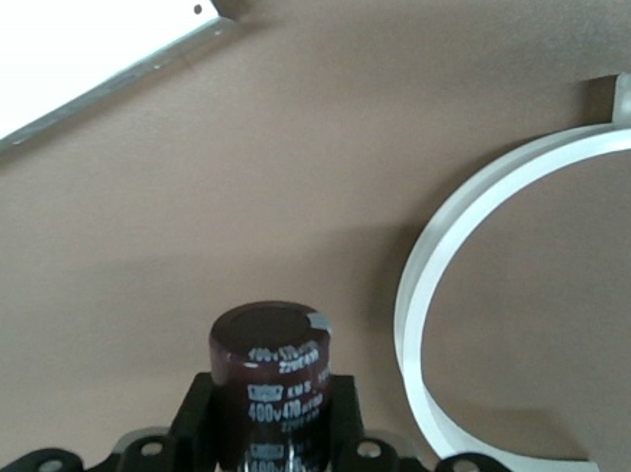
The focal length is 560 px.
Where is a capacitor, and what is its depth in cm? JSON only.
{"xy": [270, 346], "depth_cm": 12.8}
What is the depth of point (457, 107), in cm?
21.0
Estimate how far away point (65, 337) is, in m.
0.242
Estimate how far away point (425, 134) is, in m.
0.213
